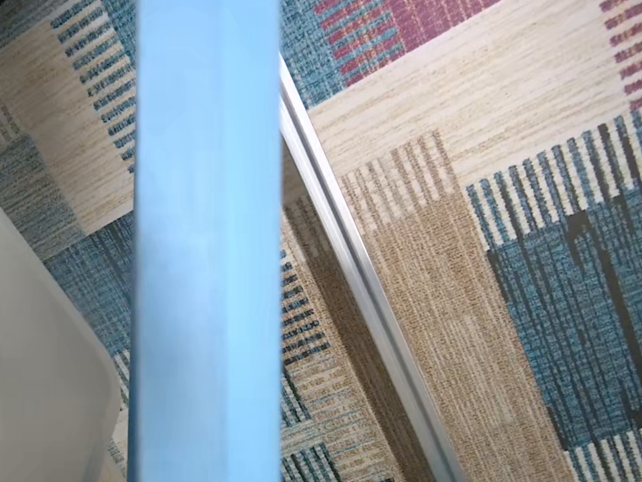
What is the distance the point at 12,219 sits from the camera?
45.4 cm

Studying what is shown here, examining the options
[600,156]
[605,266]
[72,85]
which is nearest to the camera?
[72,85]

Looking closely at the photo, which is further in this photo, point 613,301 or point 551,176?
point 613,301

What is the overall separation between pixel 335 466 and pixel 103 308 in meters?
0.354

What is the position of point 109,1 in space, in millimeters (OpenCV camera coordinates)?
(-222, -237, 422)

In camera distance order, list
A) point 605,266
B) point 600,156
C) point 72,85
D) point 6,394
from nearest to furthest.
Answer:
1. point 6,394
2. point 72,85
3. point 600,156
4. point 605,266

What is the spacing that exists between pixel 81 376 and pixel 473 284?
0.414m

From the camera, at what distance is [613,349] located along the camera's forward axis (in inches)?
21.98

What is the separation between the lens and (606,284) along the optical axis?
53.7 cm

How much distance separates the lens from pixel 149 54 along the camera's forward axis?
0.042 meters

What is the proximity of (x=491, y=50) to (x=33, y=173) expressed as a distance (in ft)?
1.636

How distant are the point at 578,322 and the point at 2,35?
0.695 metres

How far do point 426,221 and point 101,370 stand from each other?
0.359 meters

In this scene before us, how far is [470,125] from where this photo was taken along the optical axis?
1.582 feet

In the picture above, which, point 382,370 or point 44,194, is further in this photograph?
point 382,370

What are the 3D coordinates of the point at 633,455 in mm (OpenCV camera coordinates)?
(349, 233, 598)

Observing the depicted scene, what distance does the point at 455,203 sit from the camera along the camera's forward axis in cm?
50.3

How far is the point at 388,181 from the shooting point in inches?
19.40

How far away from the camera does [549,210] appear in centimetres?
51.0

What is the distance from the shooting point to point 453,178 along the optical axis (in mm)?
495

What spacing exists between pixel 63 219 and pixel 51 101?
0.416 feet

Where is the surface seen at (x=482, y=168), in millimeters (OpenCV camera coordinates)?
(157, -69, 494)

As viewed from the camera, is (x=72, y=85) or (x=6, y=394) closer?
(x=6, y=394)
